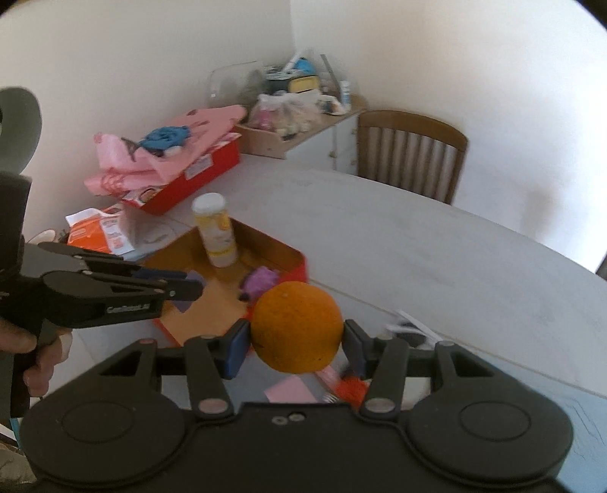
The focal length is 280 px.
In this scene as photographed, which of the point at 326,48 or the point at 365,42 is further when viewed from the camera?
the point at 326,48

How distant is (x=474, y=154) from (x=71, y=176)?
1340 mm

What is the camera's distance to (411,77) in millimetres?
861

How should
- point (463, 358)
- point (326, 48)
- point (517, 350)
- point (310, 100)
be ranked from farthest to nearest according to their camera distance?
point (326, 48), point (310, 100), point (517, 350), point (463, 358)

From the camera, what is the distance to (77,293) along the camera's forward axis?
120 mm

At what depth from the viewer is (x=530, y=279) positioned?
350 millimetres

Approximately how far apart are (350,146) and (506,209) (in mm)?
718

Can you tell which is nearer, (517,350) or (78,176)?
(517,350)

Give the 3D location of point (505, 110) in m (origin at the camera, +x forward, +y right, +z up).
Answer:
(0.716, 0.763, 0.546)

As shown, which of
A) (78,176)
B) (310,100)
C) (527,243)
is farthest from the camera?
(310,100)

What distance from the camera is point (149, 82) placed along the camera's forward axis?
587 mm

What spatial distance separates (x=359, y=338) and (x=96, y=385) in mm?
97

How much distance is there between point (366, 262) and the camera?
0.413m

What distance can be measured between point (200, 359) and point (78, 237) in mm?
502

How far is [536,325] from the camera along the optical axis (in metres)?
0.291

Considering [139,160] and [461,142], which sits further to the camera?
[461,142]

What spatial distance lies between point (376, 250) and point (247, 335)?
340 mm

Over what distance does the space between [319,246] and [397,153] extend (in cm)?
82.1

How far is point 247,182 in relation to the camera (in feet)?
2.041

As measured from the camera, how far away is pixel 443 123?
2.788ft

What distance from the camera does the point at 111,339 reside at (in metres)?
0.334

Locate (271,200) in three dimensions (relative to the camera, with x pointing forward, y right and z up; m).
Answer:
(0.557, -0.051, 0.118)

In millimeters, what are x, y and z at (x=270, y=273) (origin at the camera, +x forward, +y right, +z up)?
(340, -31, -18)
